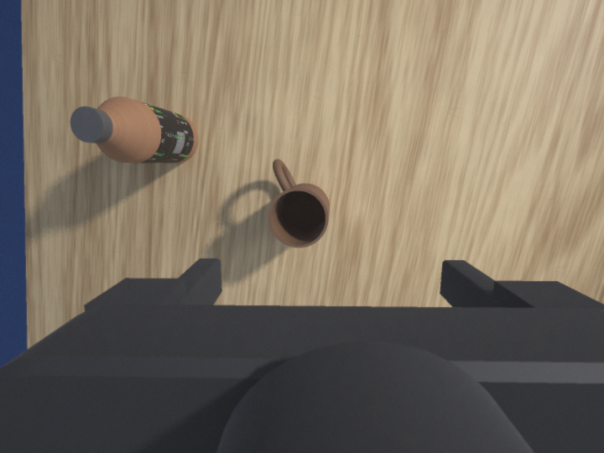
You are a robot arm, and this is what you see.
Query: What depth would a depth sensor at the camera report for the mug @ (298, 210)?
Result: 44.3 centimeters
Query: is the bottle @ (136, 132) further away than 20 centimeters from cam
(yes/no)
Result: yes
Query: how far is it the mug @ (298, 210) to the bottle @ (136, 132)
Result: 20.8 centimeters
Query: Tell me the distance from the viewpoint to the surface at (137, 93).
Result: 43.9 centimeters
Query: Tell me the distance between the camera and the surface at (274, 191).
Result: 44.5 centimeters
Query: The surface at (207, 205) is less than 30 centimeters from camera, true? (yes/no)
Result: no
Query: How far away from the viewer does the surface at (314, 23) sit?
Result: 40.3 centimeters
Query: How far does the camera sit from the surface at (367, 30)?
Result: 39.9 centimeters
